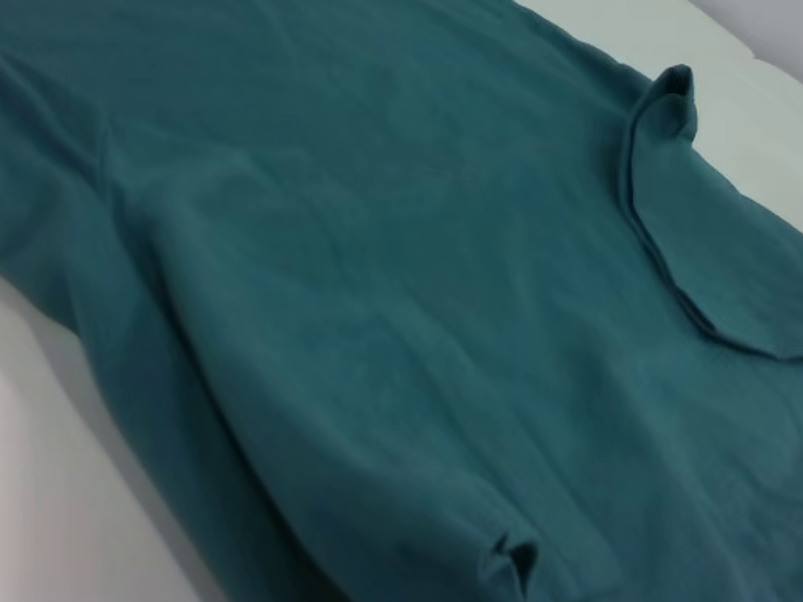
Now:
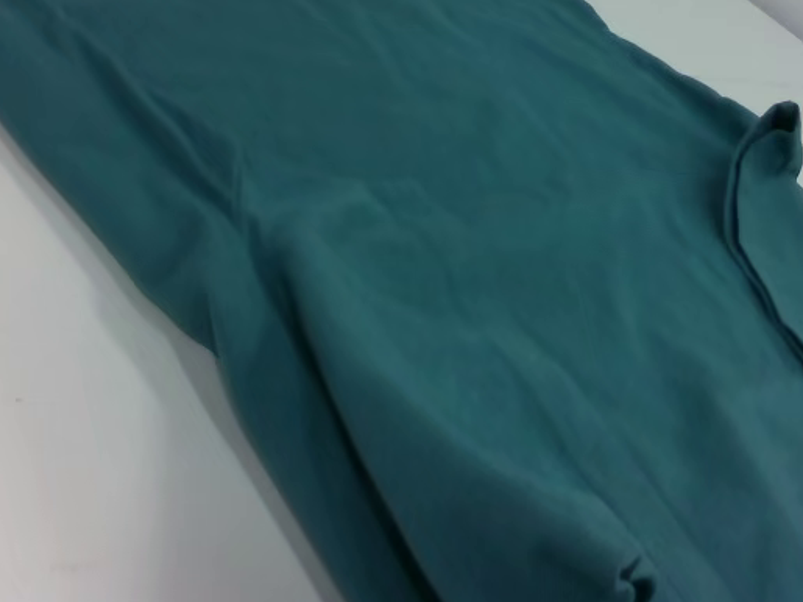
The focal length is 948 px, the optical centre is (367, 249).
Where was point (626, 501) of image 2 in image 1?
[514, 471]
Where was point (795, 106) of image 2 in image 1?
[688, 70]
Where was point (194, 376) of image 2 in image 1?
[47, 359]
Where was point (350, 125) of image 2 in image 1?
[232, 91]
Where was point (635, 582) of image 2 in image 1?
[512, 553]
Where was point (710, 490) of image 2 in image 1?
[601, 456]
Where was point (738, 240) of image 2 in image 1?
[632, 205]
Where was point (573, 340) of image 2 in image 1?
[464, 309]
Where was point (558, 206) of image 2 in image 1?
[453, 173]
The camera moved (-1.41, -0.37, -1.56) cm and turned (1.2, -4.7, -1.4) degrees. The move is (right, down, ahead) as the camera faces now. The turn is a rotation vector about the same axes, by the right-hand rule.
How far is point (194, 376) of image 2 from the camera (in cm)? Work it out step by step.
Match in image 1: (47, 359)
Lens distortion: small
Corrected for the turn = (47, 359) rotated by (-1.2, 4.7, 1.4) degrees = (128, 370)
Parallax in x = 128 - 194 = -66 px
Pixels from centre = 128 - 367 = -239 px
Depth = (focal length * move right - pixels from centre * move ahead) / parallax = (948 * (-1.41) - (-239) * (-1.56)) / (-66) = (-1336.68 - 372.84) / (-66) = -1709.52 / (-66) = 25.9 cm
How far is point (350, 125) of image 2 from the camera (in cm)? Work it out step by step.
Match in image 1: (232, 91)
Lens distortion: small
Corrected for the turn = (232, 91) rotated by (-1.2, 4.7, 1.4) degrees = (315, 110)
Parallax in x = 315 - 350 = -35 px
Pixels from centre = 315 - 367 = -52 px
Depth = (focal length * move right - pixels from centre * move ahead) / parallax = (948 * (-1.41) - (-52) * (-1.56)) / (-35) = (-1336.68 - 81.12) / (-35) = -1417.8 / (-35) = 40.5 cm
